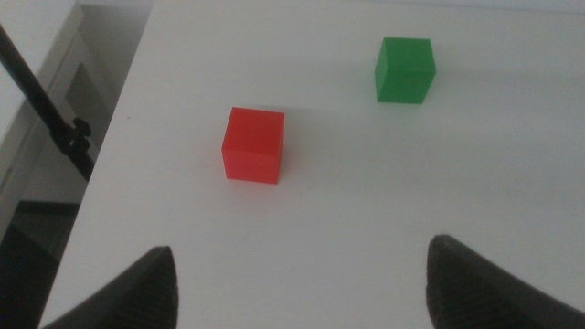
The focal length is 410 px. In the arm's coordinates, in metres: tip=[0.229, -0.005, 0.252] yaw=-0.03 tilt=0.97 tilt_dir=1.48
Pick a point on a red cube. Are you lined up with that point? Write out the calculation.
Red cube: pixel (253, 145)
Spot straight below the gripper: below the image
Offset right in the image ≈ -0.023 m
Offset up in the image ≈ 0.182 m
Image right, in the arm's axes = (cos(yaw), sin(yaw)) = (cos(-0.03), sin(-0.03)) = (1.000, -0.030)
Image up, in the arm's axes = (-sin(yaw), cos(yaw)) = (0.030, 1.000)
Move = offset right · image right + offset up · image up = -0.023 · (1.000, -0.030) + 0.182 · (0.030, 1.000) = (-0.018, 0.183) m
Target = tip + move = (0.229, -0.005) + (-0.018, 0.183) = (0.211, 0.178) m
Distance to move = √((-0.018)² + 0.183²) = 0.184 m
Lined up (within 0.02 m)? 0.184 ≥ 0.02, so no
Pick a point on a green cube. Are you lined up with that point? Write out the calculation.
Green cube: pixel (405, 69)
Spot straight below the gripper: below the image
Offset right in the image ≈ 0.130 m
Offset up in the image ≈ 0.281 m
Image right, in the arm's axes = (cos(yaw), sin(yaw)) = (cos(-0.03), sin(-0.03)) = (1.000, -0.030)
Image up, in the arm's axes = (-sin(yaw), cos(yaw)) = (0.030, 1.000)
Move = offset right · image right + offset up · image up = 0.130 · (1.000, -0.030) + 0.281 · (0.030, 1.000) = (0.138, 0.277) m
Target = tip + move = (0.229, -0.005) + (0.138, 0.277) = (0.367, 0.272) m
Distance to move = √(0.138² + 0.277²) = 0.309 m
Lined up (within 0.02 m)? 0.309 ≥ 0.02, so no
